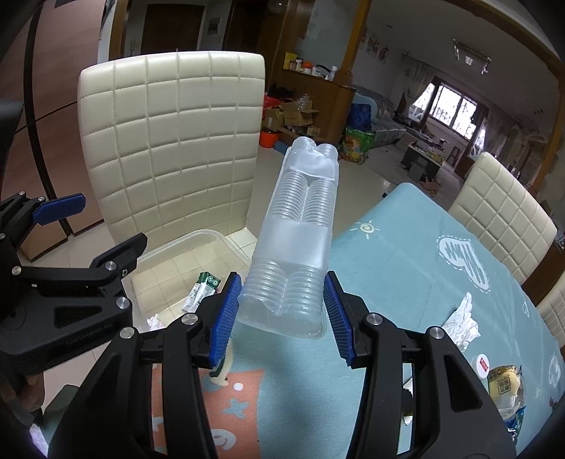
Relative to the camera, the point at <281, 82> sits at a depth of 206.5 cm.
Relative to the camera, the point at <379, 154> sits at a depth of 294.2 cm.
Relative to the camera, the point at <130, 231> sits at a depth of 39.3 cm.
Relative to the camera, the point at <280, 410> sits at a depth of 12.3 cm.
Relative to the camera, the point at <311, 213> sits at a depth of 14.0 cm.
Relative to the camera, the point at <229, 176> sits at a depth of 50.5 cm.
